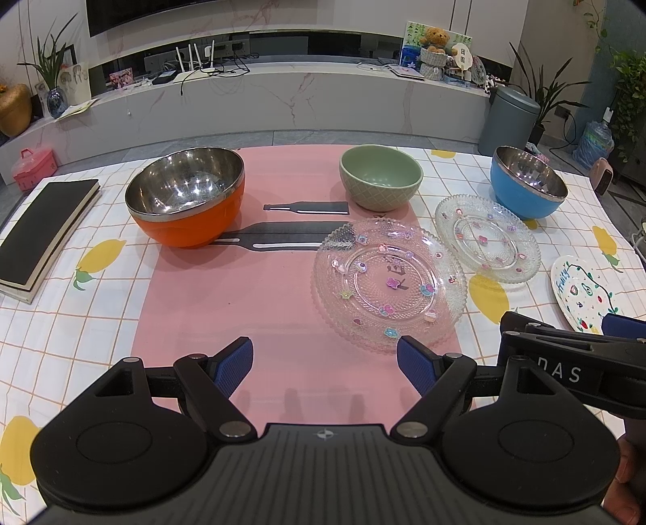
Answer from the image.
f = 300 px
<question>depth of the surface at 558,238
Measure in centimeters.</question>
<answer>About 36.2 cm</answer>
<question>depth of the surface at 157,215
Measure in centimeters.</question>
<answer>About 24.4 cm</answer>
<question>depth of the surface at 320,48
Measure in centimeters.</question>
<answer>About 131.5 cm</answer>
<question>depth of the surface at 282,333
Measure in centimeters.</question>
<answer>About 25.2 cm</answer>
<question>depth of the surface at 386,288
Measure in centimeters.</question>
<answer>About 28.6 cm</answer>
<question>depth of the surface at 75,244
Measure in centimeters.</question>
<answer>About 30.5 cm</answer>
